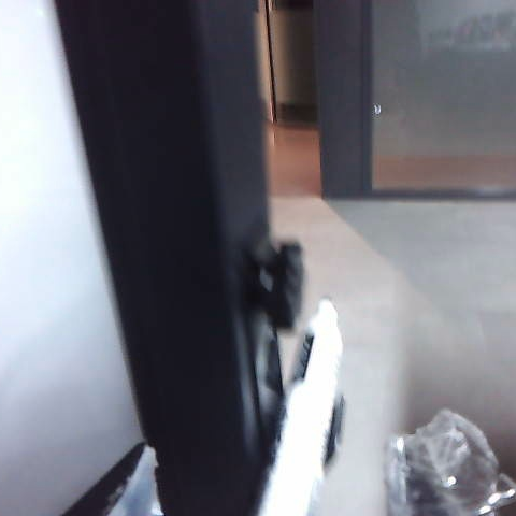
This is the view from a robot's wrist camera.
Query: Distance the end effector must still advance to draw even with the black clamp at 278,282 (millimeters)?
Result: About 32 mm along the axis.
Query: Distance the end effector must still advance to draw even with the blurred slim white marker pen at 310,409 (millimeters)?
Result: About 34 mm along the axis.
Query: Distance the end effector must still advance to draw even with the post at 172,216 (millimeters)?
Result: About 27 mm along the axis.
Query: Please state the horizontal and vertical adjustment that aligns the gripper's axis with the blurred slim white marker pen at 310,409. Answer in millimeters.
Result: Move the gripper 6 mm to the right and 29 mm down.
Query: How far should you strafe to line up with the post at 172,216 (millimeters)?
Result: I'd say 22 mm to the left.
